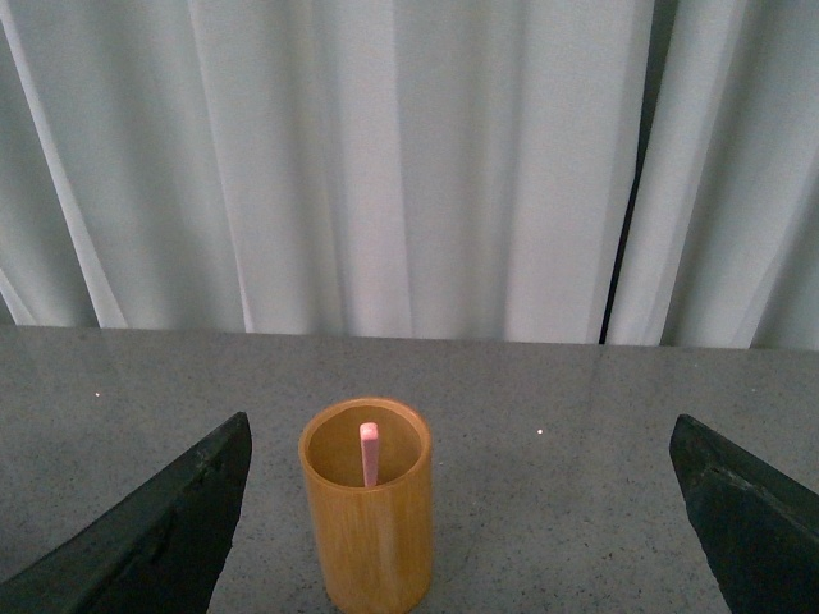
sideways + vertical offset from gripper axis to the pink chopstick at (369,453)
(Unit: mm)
Aligning the claw with the pink chopstick at (369,453) in the tool frame takes 26 millimeters to the left and 96 millimeters down.
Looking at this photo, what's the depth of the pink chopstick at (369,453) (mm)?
Seen from the camera, the pink chopstick at (369,453) lies at a depth of 224 millimeters.
